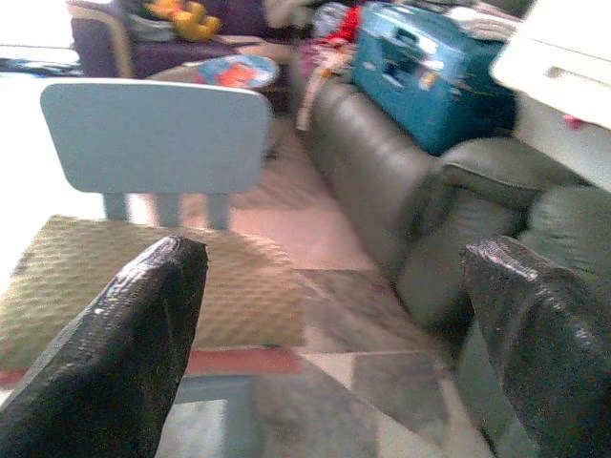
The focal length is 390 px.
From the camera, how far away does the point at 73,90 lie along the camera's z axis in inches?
23.58

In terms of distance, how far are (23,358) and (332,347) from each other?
2.298 ft

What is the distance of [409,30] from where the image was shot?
1027 millimetres

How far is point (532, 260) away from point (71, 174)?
28.93 inches

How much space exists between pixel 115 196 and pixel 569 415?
744mm

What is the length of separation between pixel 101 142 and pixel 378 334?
827mm

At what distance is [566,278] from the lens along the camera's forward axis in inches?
2.90

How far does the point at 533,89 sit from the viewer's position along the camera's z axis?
2.360ft

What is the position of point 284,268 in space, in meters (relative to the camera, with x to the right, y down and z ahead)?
(-0.042, 0.076, 0.684)

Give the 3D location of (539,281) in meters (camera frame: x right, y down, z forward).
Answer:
(0.044, 0.011, 0.074)

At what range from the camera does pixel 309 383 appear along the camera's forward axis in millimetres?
945

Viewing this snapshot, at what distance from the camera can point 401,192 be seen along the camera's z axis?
967 mm

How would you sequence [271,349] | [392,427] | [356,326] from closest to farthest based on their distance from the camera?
[271,349] < [392,427] < [356,326]

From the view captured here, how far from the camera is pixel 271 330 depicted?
0.58m

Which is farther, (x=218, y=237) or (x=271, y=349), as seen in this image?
(x=218, y=237)

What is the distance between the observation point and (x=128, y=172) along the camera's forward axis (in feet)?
2.21

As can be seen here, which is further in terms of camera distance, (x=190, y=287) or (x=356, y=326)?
(x=356, y=326)

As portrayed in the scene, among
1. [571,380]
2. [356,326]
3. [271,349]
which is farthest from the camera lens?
[356,326]

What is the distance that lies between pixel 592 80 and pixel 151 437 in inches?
30.96

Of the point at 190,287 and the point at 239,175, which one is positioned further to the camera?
the point at 239,175

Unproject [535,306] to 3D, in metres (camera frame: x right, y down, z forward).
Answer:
(0.042, 0.015, 0.073)

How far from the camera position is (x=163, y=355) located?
0.248 feet

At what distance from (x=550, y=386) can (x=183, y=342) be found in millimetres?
75
